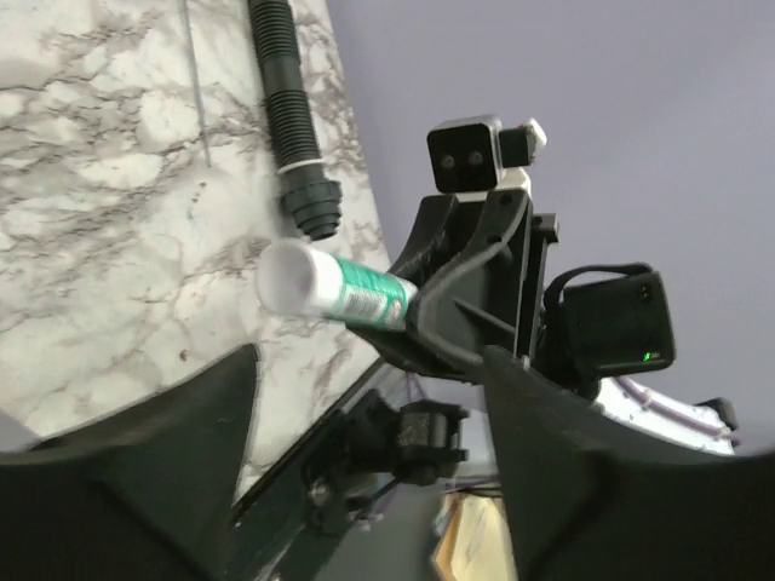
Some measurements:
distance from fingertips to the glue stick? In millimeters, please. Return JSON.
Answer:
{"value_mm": 37}
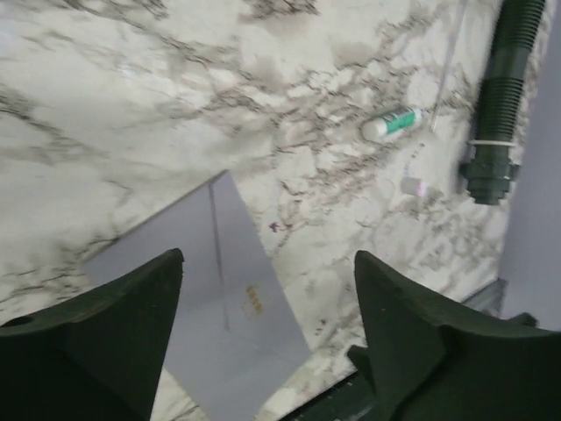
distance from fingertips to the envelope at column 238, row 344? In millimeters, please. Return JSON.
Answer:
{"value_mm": 170}
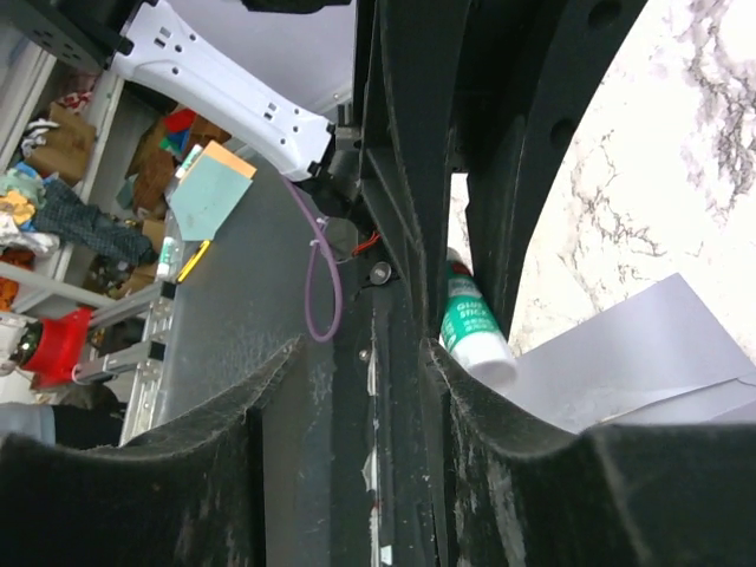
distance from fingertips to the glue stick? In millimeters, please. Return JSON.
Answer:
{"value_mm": 35}
